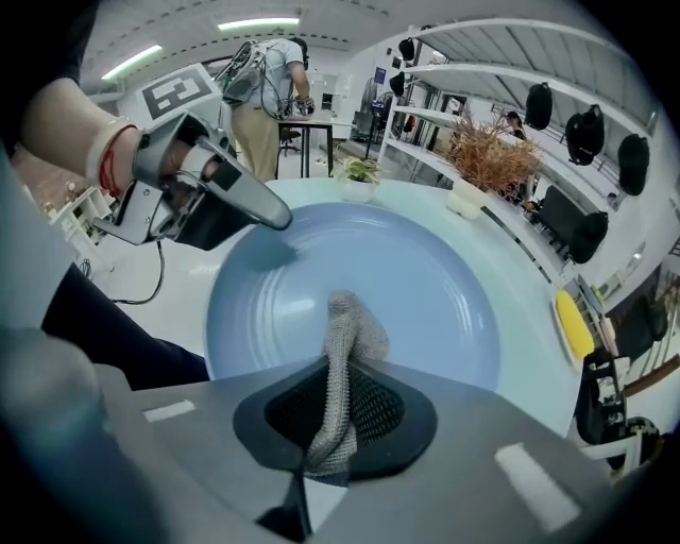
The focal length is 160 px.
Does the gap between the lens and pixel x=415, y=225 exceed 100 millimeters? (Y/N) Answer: Y
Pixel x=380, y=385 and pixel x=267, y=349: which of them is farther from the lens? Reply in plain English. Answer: Pixel x=267, y=349 is the more distant one.
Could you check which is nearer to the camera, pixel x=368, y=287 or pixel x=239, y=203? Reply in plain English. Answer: Going with pixel x=239, y=203.
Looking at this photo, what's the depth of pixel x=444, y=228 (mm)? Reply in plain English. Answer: About 267 millimeters.
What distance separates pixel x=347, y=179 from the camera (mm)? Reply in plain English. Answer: Pixel x=347, y=179 sits about 232 millimeters away.
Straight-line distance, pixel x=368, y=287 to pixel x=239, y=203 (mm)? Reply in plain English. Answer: Best guess: 139 millimeters.
